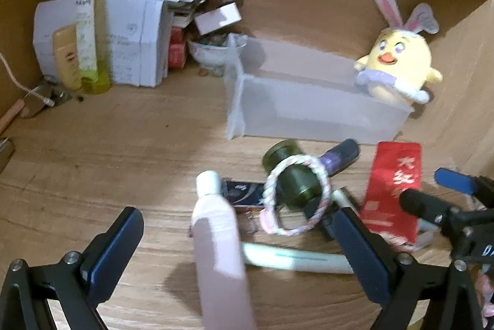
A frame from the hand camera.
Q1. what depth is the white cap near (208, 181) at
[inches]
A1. roughly 7.2 inches

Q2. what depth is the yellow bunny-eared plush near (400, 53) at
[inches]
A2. roughly 13.4 inches

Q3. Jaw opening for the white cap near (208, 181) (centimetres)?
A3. roughly 2.0 centimetres

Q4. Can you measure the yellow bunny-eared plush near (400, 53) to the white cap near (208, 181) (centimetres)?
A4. roughly 43.1 centimetres

